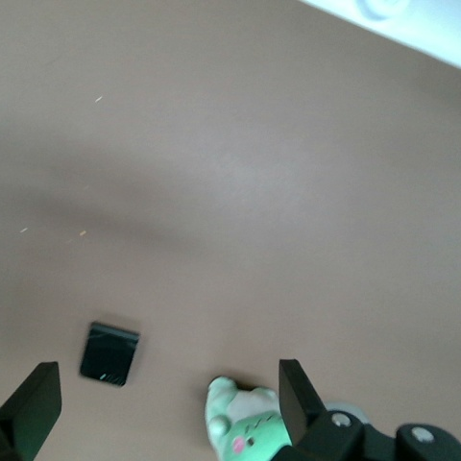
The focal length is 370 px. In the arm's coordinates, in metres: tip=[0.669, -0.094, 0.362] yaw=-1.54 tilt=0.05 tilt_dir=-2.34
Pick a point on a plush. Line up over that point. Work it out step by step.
Plush: pixel (249, 428)
Going straight down, the gripper lands at: (176, 236)
Gap right in the picture ~ 0.082 m
Gap up in the picture ~ -0.207 m
Picture right, in the arm's axes = (cos(yaw), sin(yaw)) = (cos(-1.54), sin(-1.54)) = (0.031, -1.000)
Picture up, in the arm's axes = (-sin(yaw), cos(yaw)) = (1.000, 0.031)
Move = gap right * picture right + gap up * picture up = 0.082 * (0.031, -1.000) + (-0.207) * (1.000, 0.031) = (-0.204, -0.088) m
Goal = tip + move = (0.669, -0.094) + (-0.204, -0.088) = (0.465, -0.182) m
Distance to move = sqrt((-0.204)**2 + (-0.088)**2) = 0.222 m
Lined up before the move (within 0.02 m)? 0.222 >= 0.02, so no
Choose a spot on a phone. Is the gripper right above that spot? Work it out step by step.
Phone: pixel (109, 354)
Going straight down, the gripper lands at: (176, 236)
Gap right in the picture ~ -0.100 m
Gap up in the picture ~ -0.174 m
Picture right, in the arm's axes = (cos(yaw), sin(yaw)) = (cos(-1.54), sin(-1.54)) = (0.031, -1.000)
Picture up, in the arm's axes = (-sin(yaw), cos(yaw)) = (1.000, 0.031)
Move = gap right * picture right + gap up * picture up = -0.100 * (0.031, -1.000) + (-0.174) * (1.000, 0.031) = (-0.177, 0.095) m
Goal = tip + move = (0.669, -0.094) + (-0.177, 0.095) = (0.492, 0.001) m
Distance to move = sqrt((-0.177)**2 + 0.095**2) = 0.201 m
Lined up (within 0.02 m)? 0.201 >= 0.02, so no
